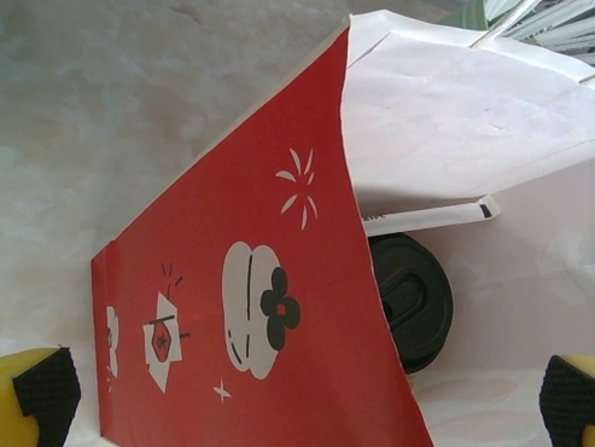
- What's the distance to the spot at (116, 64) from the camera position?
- The spot at (116, 64) sits about 35.1 cm away.
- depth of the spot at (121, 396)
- About 24.5 cm from the camera.
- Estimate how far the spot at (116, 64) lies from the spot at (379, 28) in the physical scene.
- Close to 29.1 cm.
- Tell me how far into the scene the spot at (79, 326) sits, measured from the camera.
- It's roughly 29.8 cm from the lens.
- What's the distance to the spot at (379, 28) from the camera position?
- Looks like 11.6 cm.
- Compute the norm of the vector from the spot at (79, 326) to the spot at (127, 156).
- ~12.0 cm
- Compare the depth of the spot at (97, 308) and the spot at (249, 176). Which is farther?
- Looks like the spot at (97, 308).
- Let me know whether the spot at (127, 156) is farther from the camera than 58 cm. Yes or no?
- no
